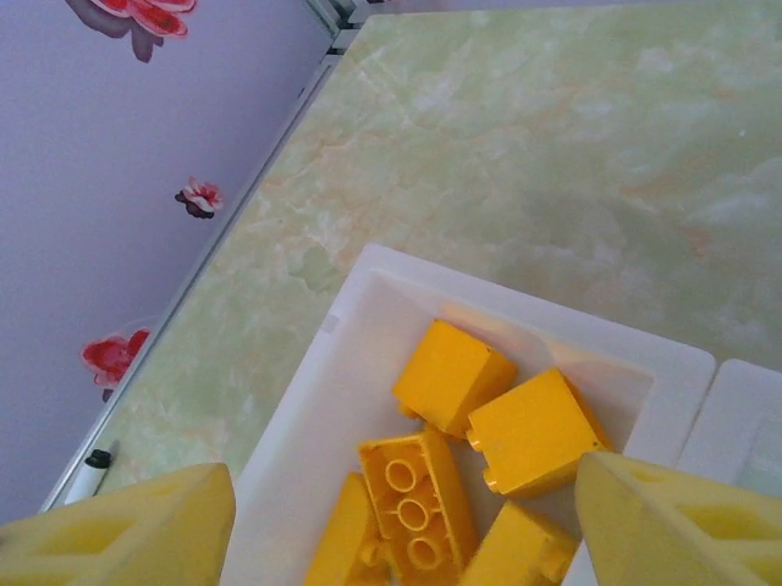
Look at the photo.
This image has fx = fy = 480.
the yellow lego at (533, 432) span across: 41 millimetres
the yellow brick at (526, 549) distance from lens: 154 millimetres
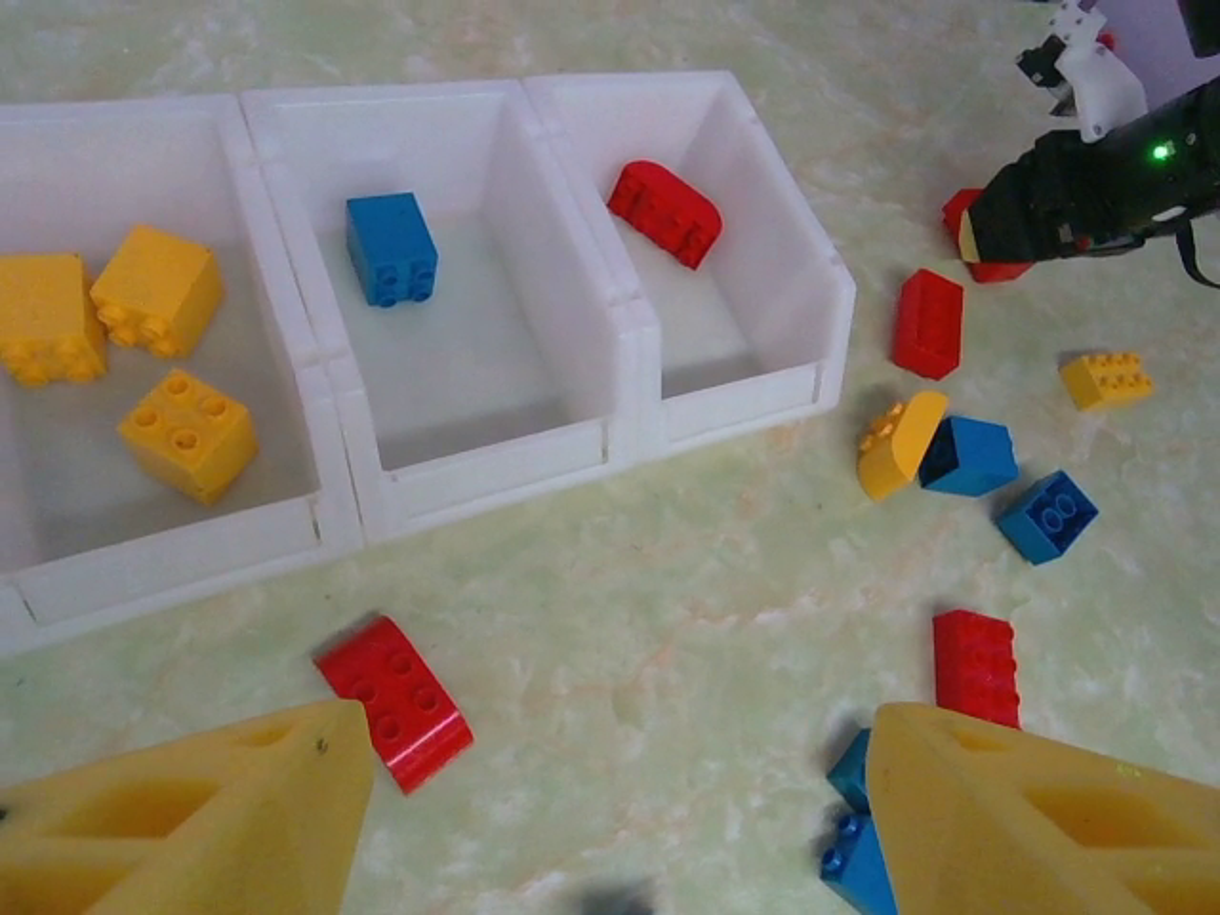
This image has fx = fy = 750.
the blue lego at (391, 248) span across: 38 millimetres
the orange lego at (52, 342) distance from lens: 282 millimetres
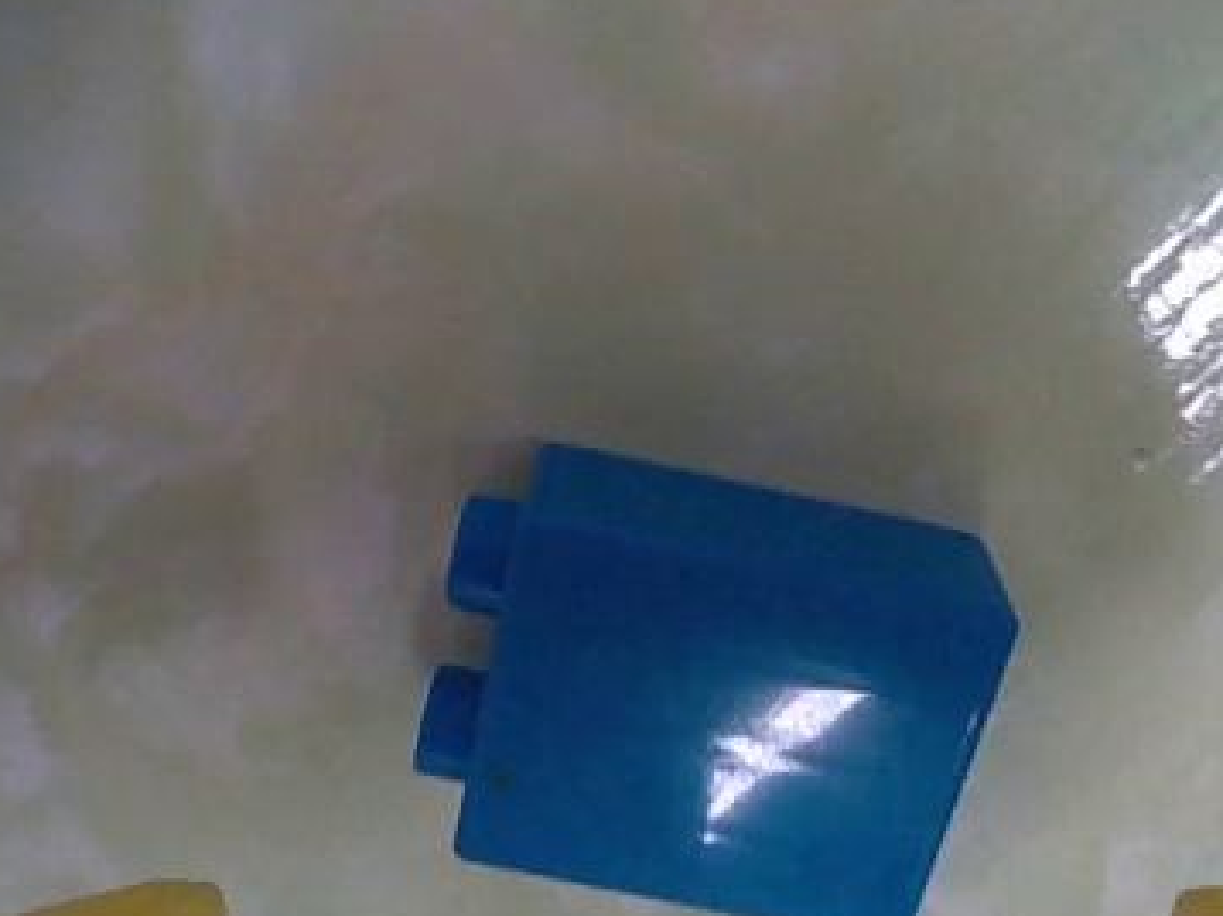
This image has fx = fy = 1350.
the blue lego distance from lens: 103 millimetres
